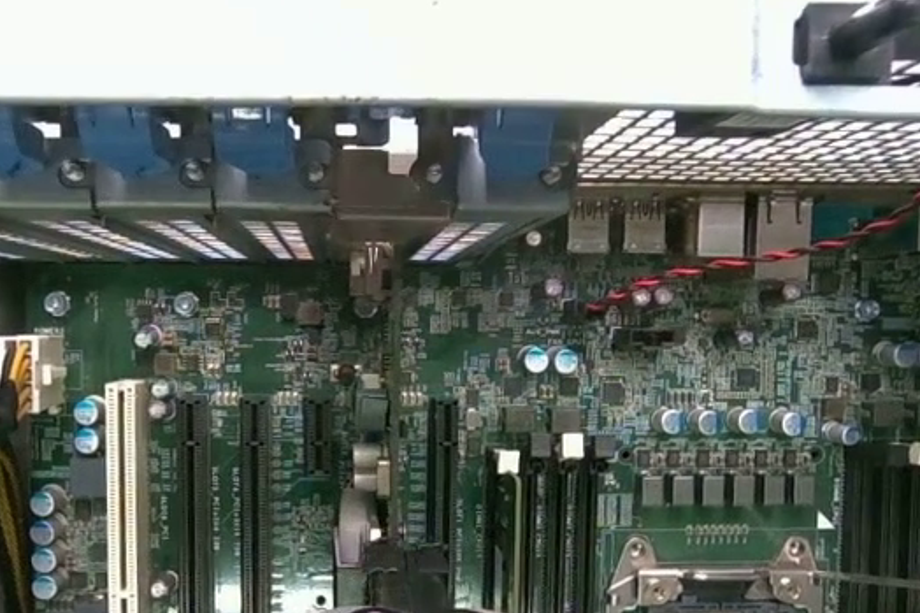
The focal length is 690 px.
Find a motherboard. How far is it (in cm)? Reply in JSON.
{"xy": [624, 464], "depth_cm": 23.3}
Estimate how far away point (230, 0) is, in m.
0.076
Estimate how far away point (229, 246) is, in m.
0.183
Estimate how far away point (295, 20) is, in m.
0.076
